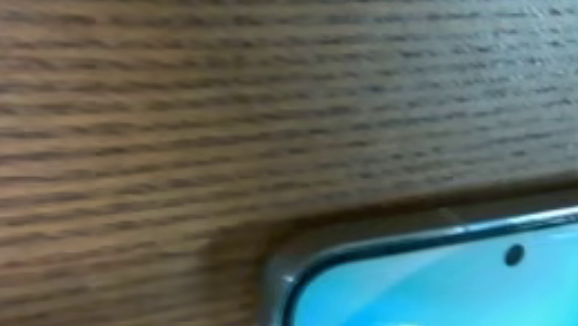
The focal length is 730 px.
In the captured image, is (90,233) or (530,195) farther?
(530,195)

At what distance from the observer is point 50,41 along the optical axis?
0.076 meters

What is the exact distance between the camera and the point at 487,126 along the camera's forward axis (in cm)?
9.9

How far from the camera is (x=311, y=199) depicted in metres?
0.092

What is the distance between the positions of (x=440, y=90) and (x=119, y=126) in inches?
1.55

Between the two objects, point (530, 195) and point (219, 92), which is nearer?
point (219, 92)

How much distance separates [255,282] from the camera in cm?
9.3

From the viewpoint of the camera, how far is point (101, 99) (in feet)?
0.260

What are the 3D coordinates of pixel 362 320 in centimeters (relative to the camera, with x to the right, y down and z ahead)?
(0.9, 2.0, 9.1)

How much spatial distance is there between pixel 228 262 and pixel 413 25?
1.44 inches

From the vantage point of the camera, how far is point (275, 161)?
0.291 feet

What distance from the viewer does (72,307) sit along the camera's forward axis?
0.085 metres

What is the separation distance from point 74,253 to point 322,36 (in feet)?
0.118

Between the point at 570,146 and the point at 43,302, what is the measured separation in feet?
0.244

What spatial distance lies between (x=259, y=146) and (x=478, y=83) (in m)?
0.031

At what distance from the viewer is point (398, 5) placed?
8.8cm

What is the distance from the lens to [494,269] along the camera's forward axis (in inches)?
3.80

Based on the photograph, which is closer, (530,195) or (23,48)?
(23,48)

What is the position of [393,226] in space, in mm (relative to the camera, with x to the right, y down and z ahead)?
(14, 8, 94)

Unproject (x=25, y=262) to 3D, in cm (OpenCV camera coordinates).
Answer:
(-2.6, 1.1, 8.2)
